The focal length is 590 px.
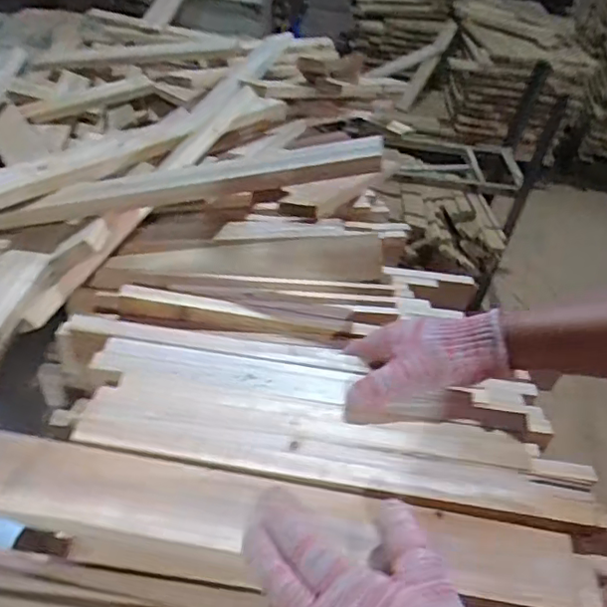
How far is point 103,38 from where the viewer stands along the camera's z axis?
188.2 centimetres

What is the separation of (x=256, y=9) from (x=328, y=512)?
226.4 cm

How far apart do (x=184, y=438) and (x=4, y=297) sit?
0.297m

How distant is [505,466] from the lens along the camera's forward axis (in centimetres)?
47.4

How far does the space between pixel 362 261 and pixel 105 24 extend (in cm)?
161.0

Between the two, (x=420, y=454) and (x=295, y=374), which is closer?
(x=420, y=454)

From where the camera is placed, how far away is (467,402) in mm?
519

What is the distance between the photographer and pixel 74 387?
661 mm

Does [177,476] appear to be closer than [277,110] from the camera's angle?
Yes

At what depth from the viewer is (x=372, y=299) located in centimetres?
74.0

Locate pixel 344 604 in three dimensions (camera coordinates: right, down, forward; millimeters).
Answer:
(24, 178, 342)

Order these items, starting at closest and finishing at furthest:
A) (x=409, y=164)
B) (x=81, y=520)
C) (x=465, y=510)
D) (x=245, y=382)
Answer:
(x=81, y=520) < (x=465, y=510) < (x=245, y=382) < (x=409, y=164)

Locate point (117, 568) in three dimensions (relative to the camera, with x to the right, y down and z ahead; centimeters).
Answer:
(-14.5, 20.7, 44.8)

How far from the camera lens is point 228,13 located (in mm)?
2230

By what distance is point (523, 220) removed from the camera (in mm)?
2641

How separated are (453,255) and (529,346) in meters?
1.725

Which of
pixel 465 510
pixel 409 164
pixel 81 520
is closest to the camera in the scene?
pixel 81 520

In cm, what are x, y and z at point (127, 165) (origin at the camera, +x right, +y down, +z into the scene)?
(-23.5, -18.4, 79.4)

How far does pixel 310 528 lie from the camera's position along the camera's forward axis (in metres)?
0.415

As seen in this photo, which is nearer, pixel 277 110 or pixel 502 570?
pixel 502 570

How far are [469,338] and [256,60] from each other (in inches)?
48.08

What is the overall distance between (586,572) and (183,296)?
463 mm

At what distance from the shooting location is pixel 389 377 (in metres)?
0.494
